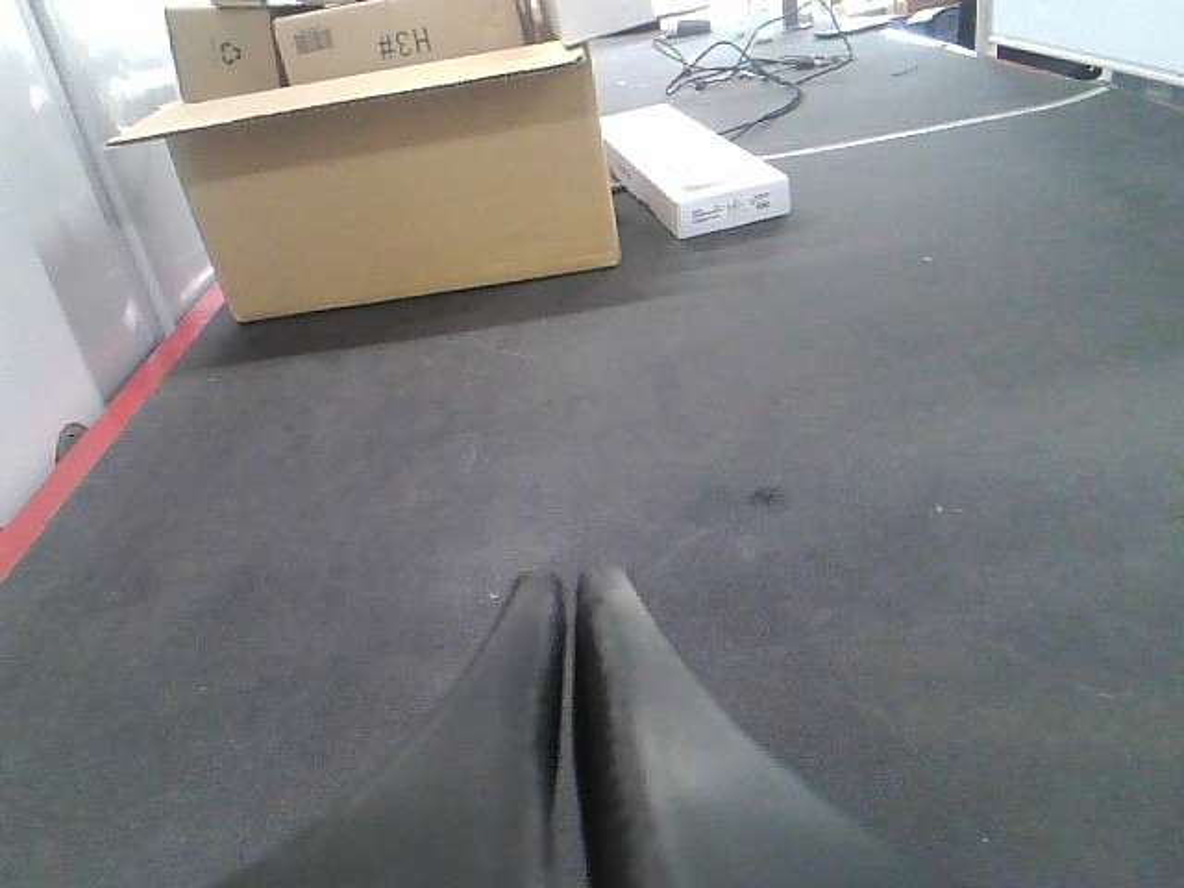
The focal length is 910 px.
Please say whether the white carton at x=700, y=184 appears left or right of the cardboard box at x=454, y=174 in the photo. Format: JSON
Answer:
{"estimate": "right"}
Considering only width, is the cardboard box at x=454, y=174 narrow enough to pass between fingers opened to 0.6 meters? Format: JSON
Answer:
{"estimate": true}
